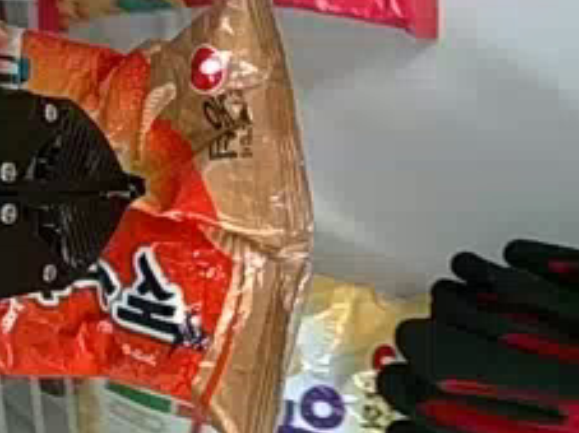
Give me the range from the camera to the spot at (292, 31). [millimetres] Around 349 mm
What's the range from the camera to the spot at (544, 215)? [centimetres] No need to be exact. Around 29 cm
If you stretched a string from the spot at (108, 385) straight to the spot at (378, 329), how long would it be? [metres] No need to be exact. Around 0.18 m
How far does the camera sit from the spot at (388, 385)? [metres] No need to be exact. Around 0.24 m
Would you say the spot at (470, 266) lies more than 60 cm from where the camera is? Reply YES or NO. NO
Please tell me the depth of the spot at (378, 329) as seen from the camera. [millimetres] Around 326 mm
